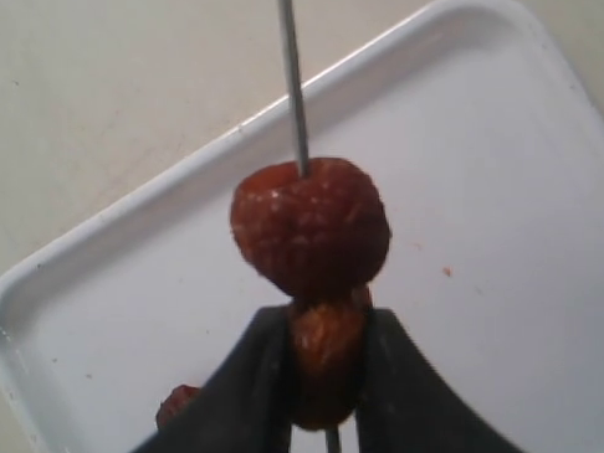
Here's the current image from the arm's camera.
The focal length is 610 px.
[INFO] the spot at pixel (80, 139) camera distance: 265 millimetres
[INFO] camera range to the spot at pixel (219, 22): 248 millimetres
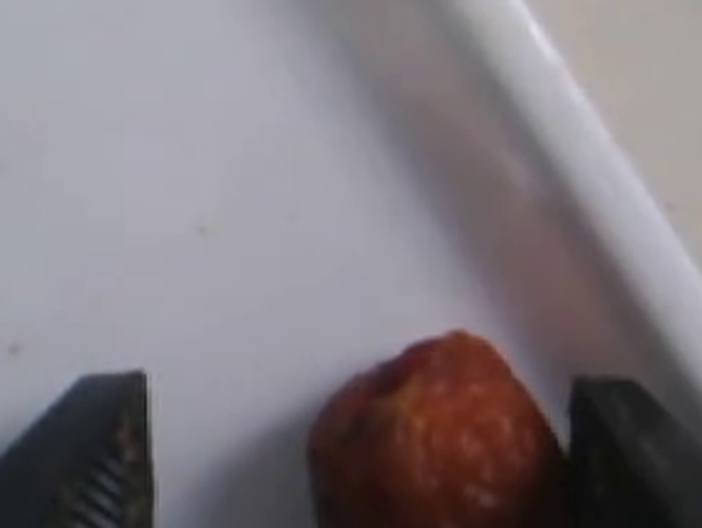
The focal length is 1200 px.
[INFO] the spot at pixel (96, 504) camera distance: 100 millimetres
[INFO] camera range to the spot at pixel (206, 201): 126 millimetres
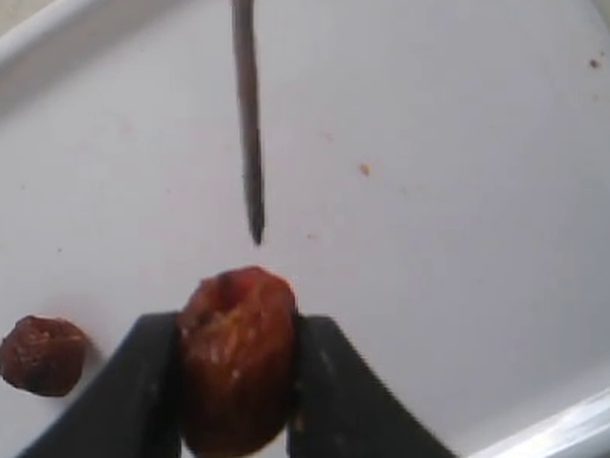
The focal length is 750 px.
[INFO] the spot at pixel (361, 68) camera distance: 221 millimetres
[INFO] camera range to the spot at pixel (337, 0): 218 millimetres
